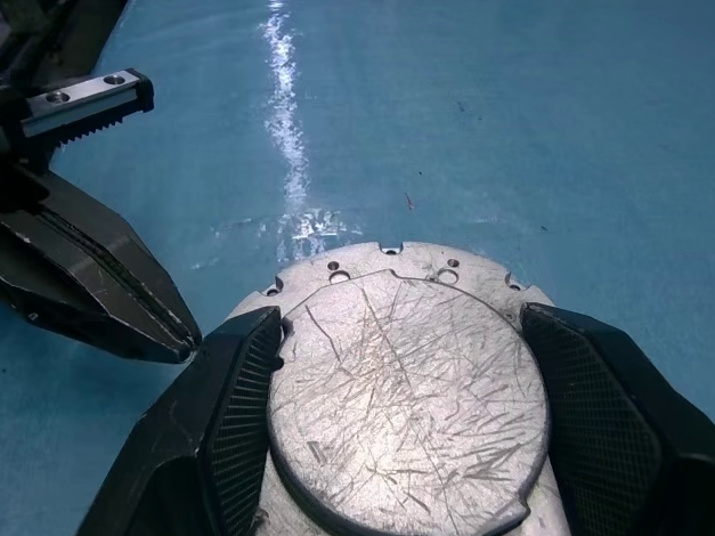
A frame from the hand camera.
Quick one: the spot at (498,256) or the spot at (271,448), which is farther out from the camera? spot at (498,256)
From the viewpoint of this shot, is the spot at (287,258) under 120 millimetres away? (Y/N) N
I'd like to know which is nearer the camera: the spot at (230,292) or the spot at (509,462). spot at (509,462)
Give the depth of the spot at (407,387) relative to the camera. Answer in millimeters. 89
Using depth, how far is the spot at (498,256) from the spot at (479,471)? Answer in millimeters. 132
What's the z-distance of the spot at (479,471) from the camera? Answer in millimeters. 77
